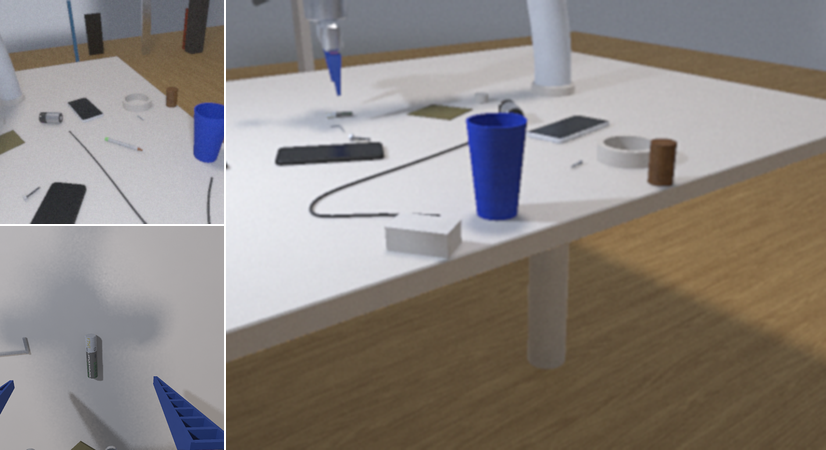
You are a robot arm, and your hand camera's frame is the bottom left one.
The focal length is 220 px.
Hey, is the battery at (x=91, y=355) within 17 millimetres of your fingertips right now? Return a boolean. false
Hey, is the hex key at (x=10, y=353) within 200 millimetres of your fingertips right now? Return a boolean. true
